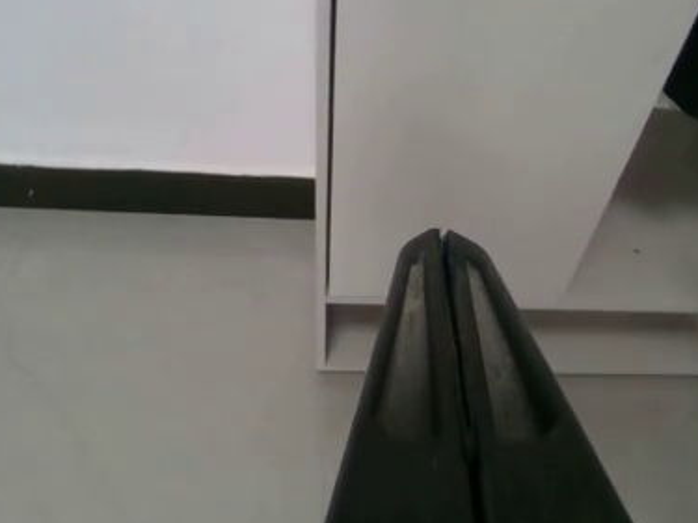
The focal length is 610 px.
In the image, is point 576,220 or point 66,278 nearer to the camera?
point 576,220

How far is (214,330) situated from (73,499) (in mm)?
213

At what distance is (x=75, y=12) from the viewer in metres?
0.631

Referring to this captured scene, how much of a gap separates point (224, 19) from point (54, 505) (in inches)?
19.44

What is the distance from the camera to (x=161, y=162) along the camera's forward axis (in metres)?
0.748

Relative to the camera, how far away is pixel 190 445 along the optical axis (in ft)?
1.986

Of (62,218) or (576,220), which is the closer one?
(576,220)

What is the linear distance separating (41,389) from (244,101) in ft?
1.221

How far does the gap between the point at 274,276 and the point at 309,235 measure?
3.02 inches

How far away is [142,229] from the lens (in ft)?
2.512

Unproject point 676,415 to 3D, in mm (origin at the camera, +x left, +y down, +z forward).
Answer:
(-371, 175, 657)

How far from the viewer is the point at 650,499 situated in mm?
597

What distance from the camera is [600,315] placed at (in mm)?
712

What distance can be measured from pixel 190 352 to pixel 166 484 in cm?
14.4

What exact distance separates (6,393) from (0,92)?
325 mm

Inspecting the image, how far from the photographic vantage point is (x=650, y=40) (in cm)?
38.3

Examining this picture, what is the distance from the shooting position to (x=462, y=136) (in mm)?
440

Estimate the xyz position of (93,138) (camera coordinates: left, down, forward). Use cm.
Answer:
(29.5, -14.2, 72.8)

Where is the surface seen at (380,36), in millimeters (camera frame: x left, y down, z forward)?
(-20, -142, 386)

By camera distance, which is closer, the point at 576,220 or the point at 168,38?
the point at 576,220

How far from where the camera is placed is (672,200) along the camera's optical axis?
653 millimetres
